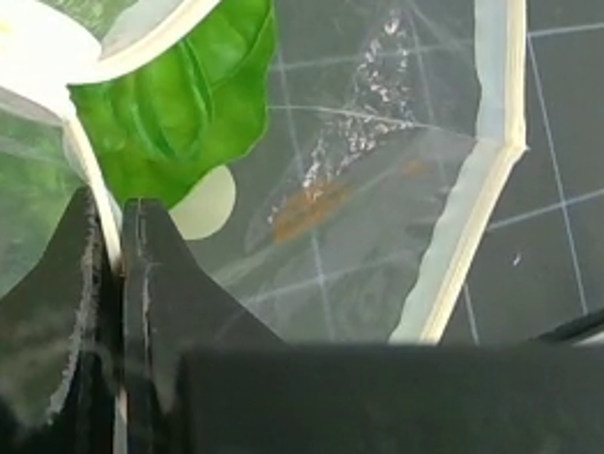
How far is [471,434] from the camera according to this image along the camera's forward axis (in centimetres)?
3.6

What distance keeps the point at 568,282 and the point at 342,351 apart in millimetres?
587

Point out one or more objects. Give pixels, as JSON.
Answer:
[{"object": "pale press-seal zipper strip", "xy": [506, 10]}]

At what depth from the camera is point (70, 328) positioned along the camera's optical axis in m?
0.087

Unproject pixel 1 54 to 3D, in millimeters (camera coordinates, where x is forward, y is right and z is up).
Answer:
(100, -35, 20)

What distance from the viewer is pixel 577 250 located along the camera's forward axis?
0.609m

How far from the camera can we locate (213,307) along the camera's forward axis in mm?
96

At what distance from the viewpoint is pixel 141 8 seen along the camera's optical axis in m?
0.118

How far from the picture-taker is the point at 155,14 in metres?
0.116

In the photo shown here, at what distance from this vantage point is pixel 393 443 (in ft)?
0.114

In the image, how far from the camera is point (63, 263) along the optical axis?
4.20 inches

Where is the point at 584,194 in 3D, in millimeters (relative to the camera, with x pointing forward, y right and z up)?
(619, 177, 23)

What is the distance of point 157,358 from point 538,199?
53.0 centimetres
